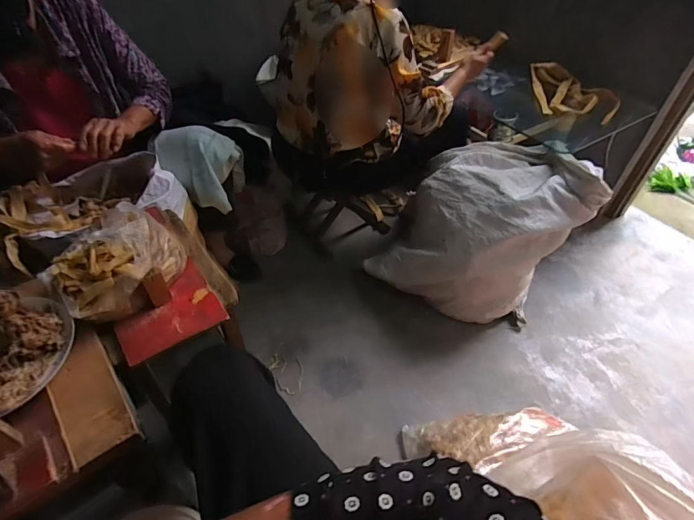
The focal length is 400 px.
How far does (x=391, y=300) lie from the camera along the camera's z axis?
1268mm

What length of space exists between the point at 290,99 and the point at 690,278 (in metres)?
1.45

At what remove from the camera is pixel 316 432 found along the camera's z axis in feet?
3.29

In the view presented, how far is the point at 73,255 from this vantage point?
0.68m

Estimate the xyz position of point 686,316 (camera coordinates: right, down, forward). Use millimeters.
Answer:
(1096, 183, 1287)

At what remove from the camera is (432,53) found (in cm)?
155.1

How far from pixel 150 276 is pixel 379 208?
3.400 feet

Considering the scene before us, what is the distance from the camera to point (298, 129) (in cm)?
115.3

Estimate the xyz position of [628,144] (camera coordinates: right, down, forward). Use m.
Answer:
(0.988, -0.403, 1.398)

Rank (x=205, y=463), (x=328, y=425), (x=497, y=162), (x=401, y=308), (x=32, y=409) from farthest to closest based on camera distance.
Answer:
(x=401, y=308), (x=497, y=162), (x=328, y=425), (x=32, y=409), (x=205, y=463)

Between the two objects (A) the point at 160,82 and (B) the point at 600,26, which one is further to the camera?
(B) the point at 600,26

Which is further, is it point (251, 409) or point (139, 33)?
point (139, 33)

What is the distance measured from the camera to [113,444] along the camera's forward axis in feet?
1.75

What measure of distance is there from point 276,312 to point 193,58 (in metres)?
0.95

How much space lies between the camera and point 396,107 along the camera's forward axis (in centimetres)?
101.0

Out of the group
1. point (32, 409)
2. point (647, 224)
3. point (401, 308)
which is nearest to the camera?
point (32, 409)

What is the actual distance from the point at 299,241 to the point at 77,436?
3.233ft

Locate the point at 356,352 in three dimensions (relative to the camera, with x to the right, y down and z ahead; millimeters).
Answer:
(27, 269, 1154)

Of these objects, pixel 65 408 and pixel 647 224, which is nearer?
pixel 65 408

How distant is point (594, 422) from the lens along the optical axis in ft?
3.38

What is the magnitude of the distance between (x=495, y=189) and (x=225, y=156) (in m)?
0.71

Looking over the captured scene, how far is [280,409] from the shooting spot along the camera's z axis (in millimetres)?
484

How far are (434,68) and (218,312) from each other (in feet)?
3.74
